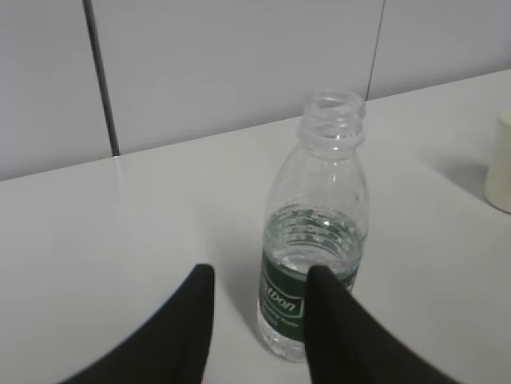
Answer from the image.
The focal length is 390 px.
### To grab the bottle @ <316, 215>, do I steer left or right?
right

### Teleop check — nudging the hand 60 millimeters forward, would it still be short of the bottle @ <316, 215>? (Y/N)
Y

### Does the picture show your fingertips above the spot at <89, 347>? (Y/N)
Y

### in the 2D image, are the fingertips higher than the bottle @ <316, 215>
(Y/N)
N

